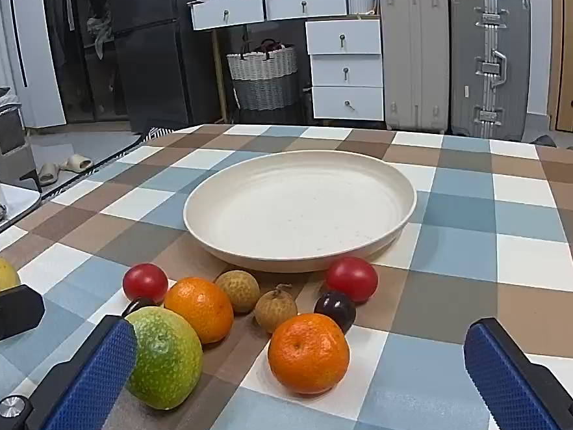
A sideways reach starts at the orange at <308, 353> and ends at the big green-yellow fruit at <168, 368>. Which image direction is that, left or right?
a. left
b. right
Answer: a
If the gripper were directly over the orange at <308, 353> but should be over the big green-yellow fruit at <168, 368>, which way should it shift to correct the error, right or left?
a. right
b. left
Answer: b
